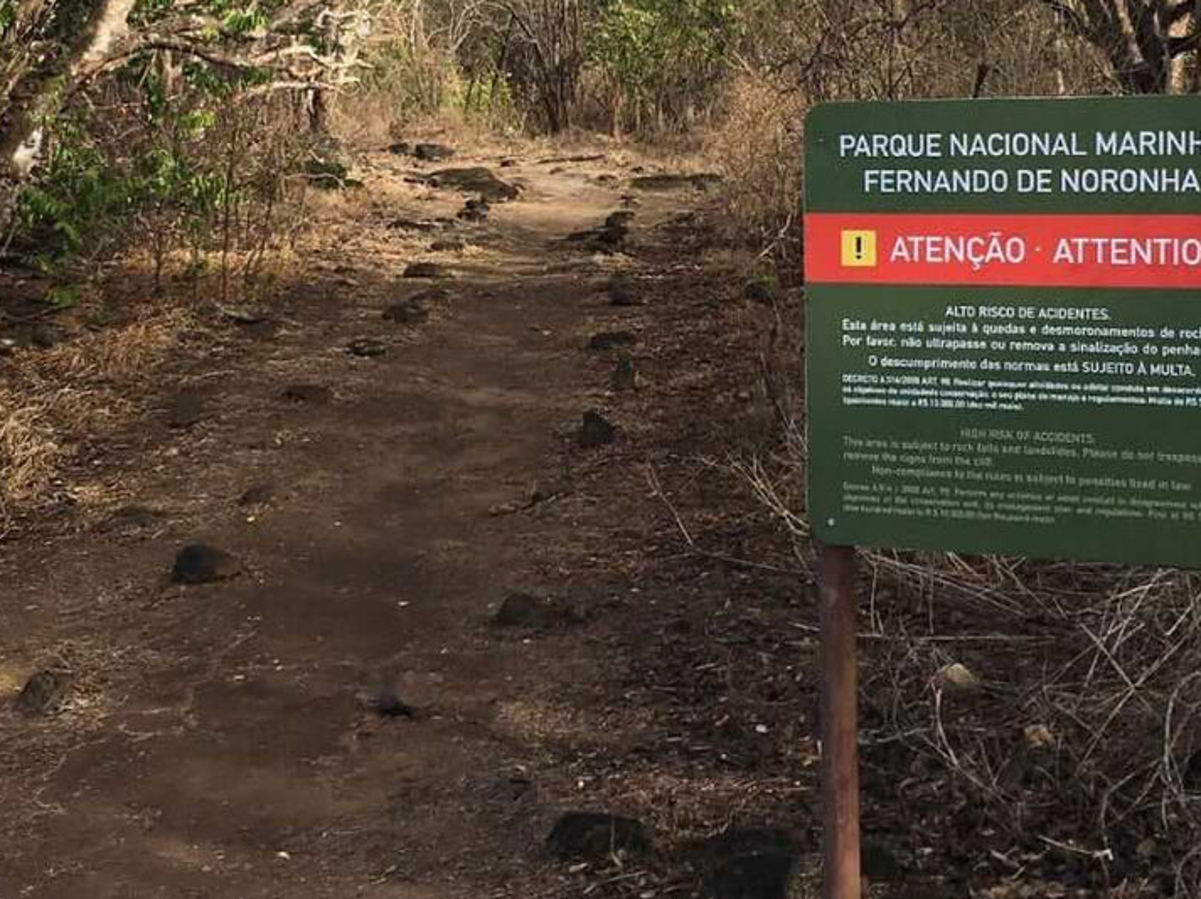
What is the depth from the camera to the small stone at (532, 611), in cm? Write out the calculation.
Edge pixels: (494, 609), (585, 621)
Physical span parallel to the image plane ≈ 32.6 cm
Span in pixels = √((585 - 494)² + (621 - 609)²) = 92 px
Focal length ≈ 1720 px
Distance from the camera = focal length × physical span / span in pixels = 1720 × 32.6 / 92 = 609.5 cm
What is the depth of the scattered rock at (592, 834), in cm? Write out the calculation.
Edge pixels: (546, 837), (652, 839)
Physical span parallel to the image plane ≈ 27.0 cm
Span in pixels = √((652 - 546)² + (839 - 837)²) = 106 px
Distance from the camera = focal length × physical span / span in pixels = 1720 × 27.0 / 106 = 438.1 cm
